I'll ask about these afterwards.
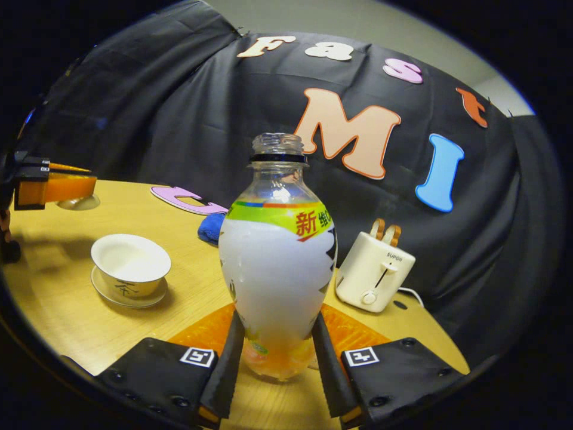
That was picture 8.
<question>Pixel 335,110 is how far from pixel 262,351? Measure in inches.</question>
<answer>The distance separating pixel 262,351 and pixel 335,110 is roughly 32.5 inches.</answer>
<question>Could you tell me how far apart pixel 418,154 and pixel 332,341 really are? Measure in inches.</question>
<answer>The distance separating pixel 418,154 and pixel 332,341 is roughly 28.5 inches.</answer>
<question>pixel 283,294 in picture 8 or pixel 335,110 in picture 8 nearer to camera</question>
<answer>Weighing pixel 283,294 in picture 8 against pixel 335,110 in picture 8 for camera distance, the nearer is pixel 283,294 in picture 8.</answer>
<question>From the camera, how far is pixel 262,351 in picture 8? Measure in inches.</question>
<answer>Pixel 262,351 in picture 8 lies at roughly 3.7 inches from the camera.</answer>
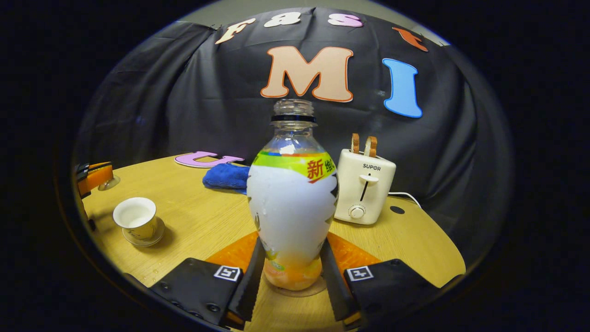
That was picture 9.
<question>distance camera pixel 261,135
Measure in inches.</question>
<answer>Pixel 261,135 is at a depth of 25.1 inches.</answer>
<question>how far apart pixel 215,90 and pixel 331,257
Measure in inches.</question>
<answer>The segment joining pixel 215,90 and pixel 331,257 has a length of 38.8 inches.</answer>
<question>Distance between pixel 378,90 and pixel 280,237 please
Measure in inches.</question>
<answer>A straight line from pixel 378,90 to pixel 280,237 would be 24.1 inches long.</answer>
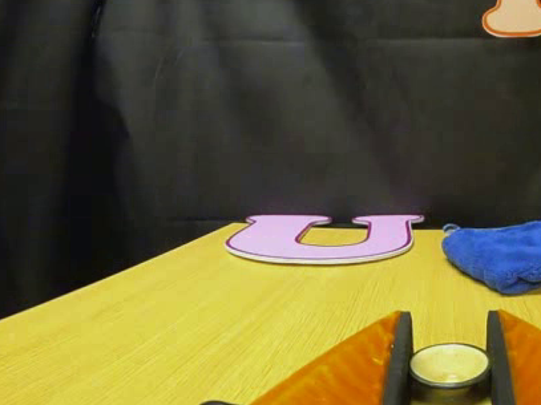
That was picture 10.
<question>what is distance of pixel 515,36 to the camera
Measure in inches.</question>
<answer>The camera is separated from pixel 515,36 by 20.7 inches.</answer>
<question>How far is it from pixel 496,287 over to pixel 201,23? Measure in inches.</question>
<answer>A straight line from pixel 496,287 to pixel 201,23 would be 26.5 inches long.</answer>
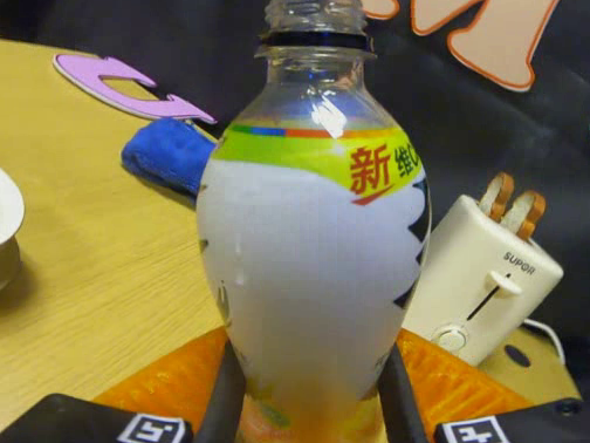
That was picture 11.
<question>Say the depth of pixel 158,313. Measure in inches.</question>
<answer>Relative to the camera, pixel 158,313 sits at a depth of 10.0 inches.</answer>
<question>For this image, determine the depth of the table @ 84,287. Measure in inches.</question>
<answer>From the viewpoint of this photo, the table @ 84,287 is 9.2 inches away.</answer>
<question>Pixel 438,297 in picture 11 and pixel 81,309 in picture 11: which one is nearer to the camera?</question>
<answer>Between pixel 438,297 in picture 11 and pixel 81,309 in picture 11, the one closer to the camera is pixel 81,309 in picture 11.</answer>
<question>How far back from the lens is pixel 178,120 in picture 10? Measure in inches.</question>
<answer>Judging by eye, pixel 178,120 in picture 10 is 29.4 inches from the camera.</answer>
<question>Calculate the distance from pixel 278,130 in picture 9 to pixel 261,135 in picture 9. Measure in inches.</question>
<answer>The vector from pixel 278,130 in picture 9 to pixel 261,135 in picture 9 has a length of 23.2 inches.</answer>
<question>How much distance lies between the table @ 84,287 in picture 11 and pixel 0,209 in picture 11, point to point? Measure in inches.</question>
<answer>The 3D distance between the table @ 84,287 in picture 11 and pixel 0,209 in picture 11 comes to 3.7 inches.</answer>
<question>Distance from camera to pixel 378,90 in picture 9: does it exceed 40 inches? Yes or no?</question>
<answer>no</answer>
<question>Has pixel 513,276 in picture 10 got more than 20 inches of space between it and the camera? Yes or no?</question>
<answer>no</answer>
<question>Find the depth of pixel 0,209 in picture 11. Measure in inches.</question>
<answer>Pixel 0,209 in picture 11 is at a depth of 6.3 inches.</answer>
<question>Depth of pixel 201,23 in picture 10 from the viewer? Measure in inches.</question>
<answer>From the lens, pixel 201,23 in picture 10 is about 28.1 inches away.</answer>
